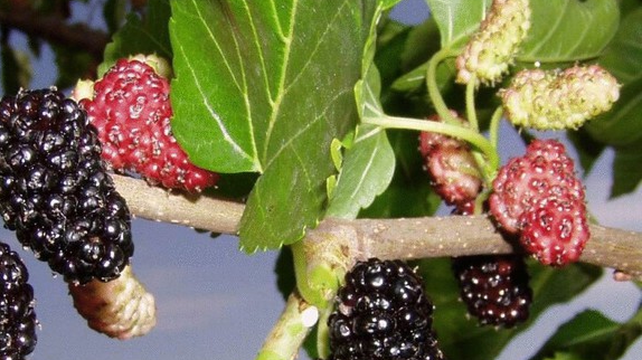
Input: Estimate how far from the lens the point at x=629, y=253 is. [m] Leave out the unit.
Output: 0.191
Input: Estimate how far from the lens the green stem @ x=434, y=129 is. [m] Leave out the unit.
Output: 0.179
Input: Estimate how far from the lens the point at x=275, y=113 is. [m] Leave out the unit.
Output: 0.157
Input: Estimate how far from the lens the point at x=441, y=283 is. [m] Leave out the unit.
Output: 0.267
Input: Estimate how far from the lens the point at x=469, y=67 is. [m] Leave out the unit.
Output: 0.194
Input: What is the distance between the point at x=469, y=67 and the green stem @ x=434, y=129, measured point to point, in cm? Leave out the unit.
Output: 1.9
